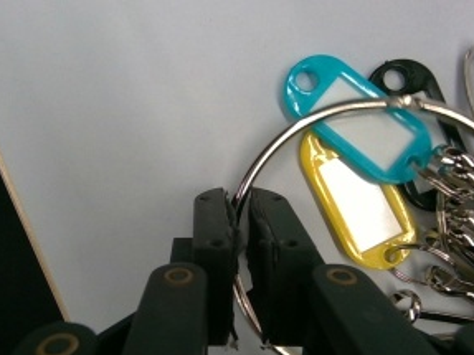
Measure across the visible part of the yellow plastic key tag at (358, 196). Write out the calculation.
True size ≈ 3.7 cm
Edge pixels: (336, 153), (394, 264)
Size in pixels = sqrt((394 - 336)^2 + (264 - 153)^2) = 125 px
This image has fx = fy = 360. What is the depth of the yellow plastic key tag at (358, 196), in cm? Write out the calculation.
Depth = focal length * true size / size in pixels = 360 * 3.7 / 125 = 10.7 cm
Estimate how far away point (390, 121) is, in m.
0.105
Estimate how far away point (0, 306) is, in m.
0.191
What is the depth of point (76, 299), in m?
0.114
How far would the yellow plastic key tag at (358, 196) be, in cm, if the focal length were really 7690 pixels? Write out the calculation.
Depth = focal length * true size / size in pixels = 7690 * 3.7 / 125 = 227.6 cm
